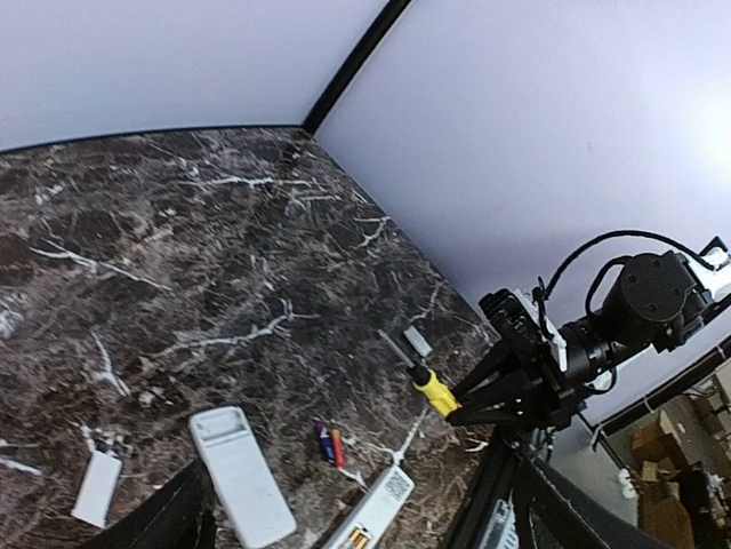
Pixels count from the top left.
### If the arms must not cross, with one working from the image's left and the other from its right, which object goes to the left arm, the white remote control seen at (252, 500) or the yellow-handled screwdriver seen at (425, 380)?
The white remote control.

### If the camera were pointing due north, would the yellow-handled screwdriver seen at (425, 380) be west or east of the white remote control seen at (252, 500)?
East.

